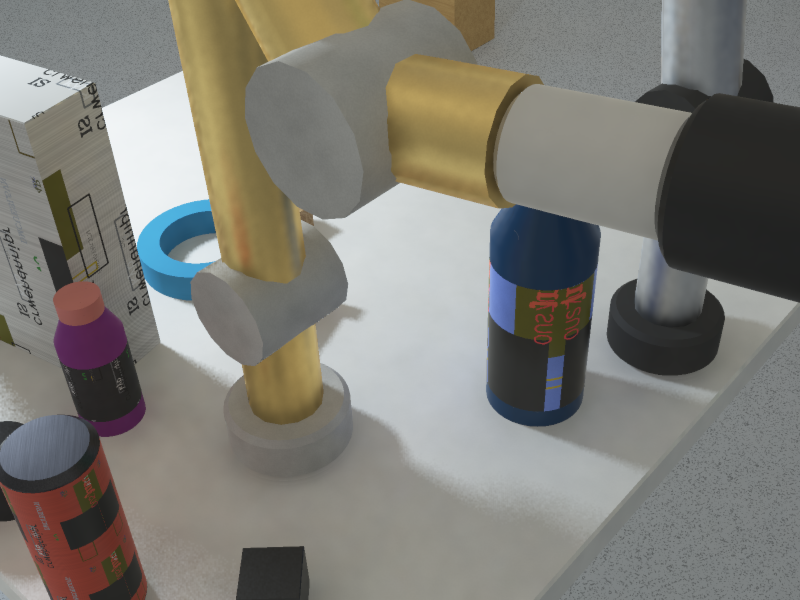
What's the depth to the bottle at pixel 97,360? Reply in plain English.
I'd say 25.8 inches.

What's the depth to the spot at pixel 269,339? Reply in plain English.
I'd say 22.9 inches.

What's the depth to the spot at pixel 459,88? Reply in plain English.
I'd say 14.1 inches.

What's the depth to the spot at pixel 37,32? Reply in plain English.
I'd say 108.2 inches.

